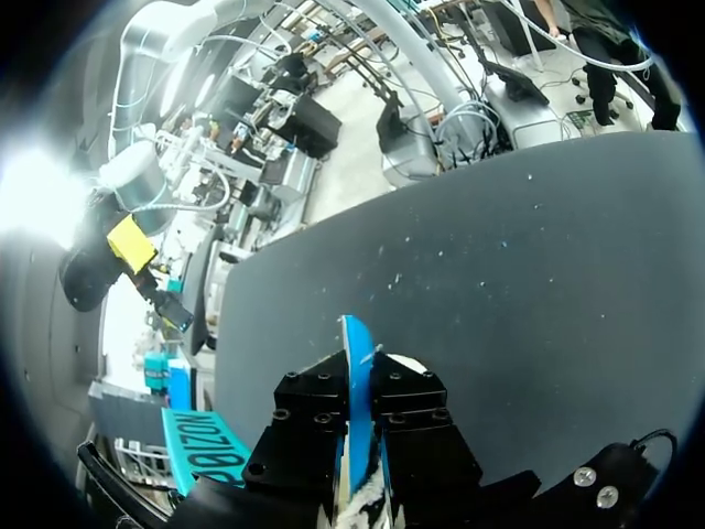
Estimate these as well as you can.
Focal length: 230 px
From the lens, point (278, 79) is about 2.528m away.
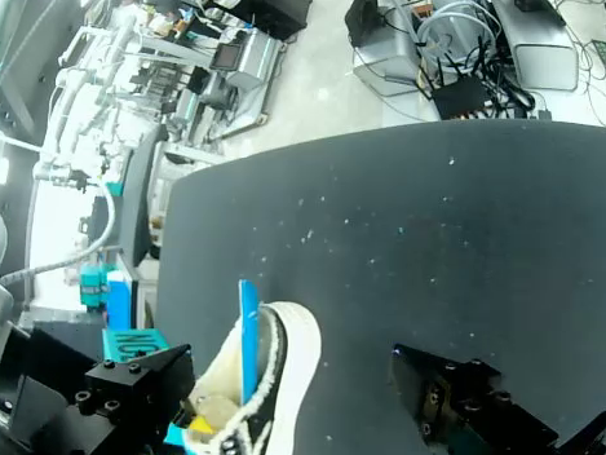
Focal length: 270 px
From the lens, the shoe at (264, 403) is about 0.194m away.
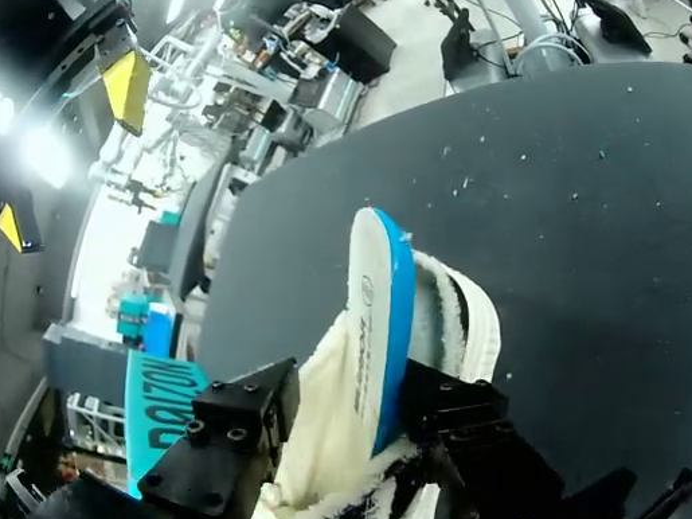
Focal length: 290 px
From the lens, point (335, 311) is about 0.238m away.
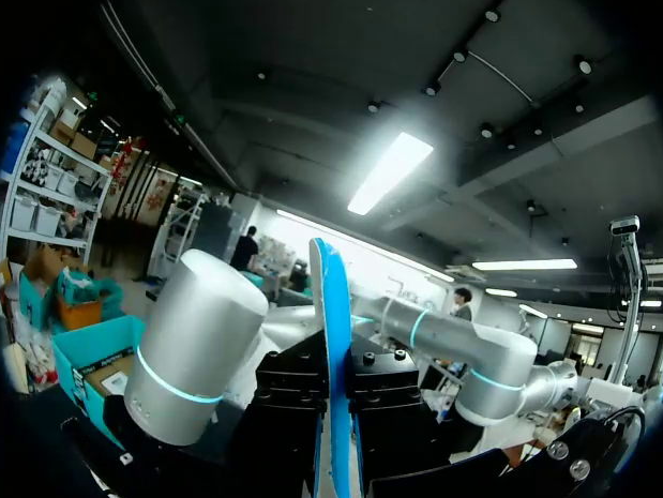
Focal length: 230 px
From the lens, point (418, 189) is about 2.864m away.
